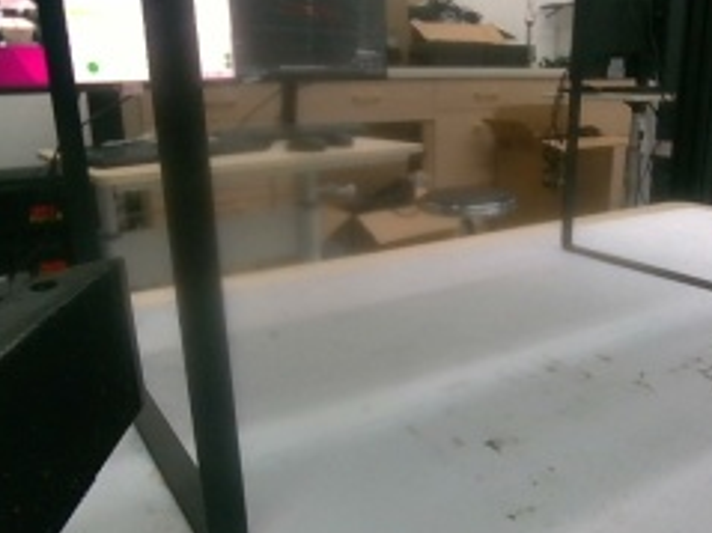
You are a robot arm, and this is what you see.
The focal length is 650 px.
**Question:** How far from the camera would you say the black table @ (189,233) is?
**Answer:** It's about 165 millimeters away.

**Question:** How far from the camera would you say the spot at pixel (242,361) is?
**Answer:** It's about 331 millimeters away.

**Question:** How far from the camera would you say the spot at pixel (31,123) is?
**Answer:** It's about 2807 millimeters away.

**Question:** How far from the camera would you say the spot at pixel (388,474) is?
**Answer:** It's about 234 millimeters away.

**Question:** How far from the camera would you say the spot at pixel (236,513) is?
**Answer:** It's about 193 millimeters away.

